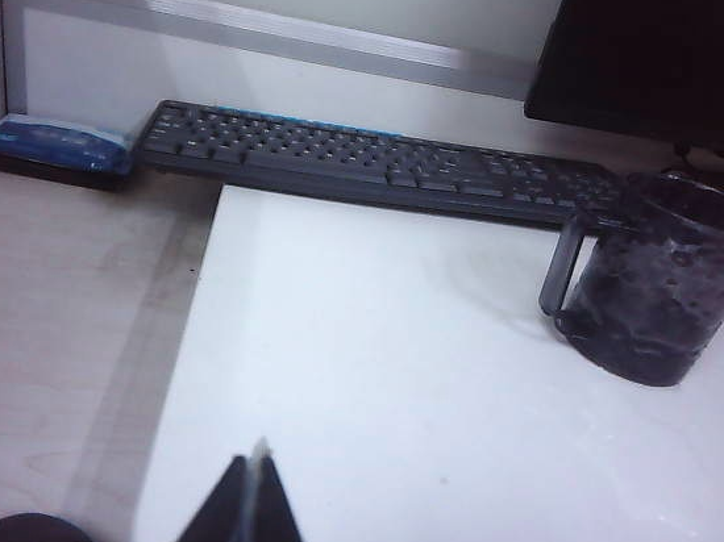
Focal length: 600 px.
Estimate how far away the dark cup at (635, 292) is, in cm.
35.1
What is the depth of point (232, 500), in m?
0.085
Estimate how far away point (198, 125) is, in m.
0.500
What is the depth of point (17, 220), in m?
0.459
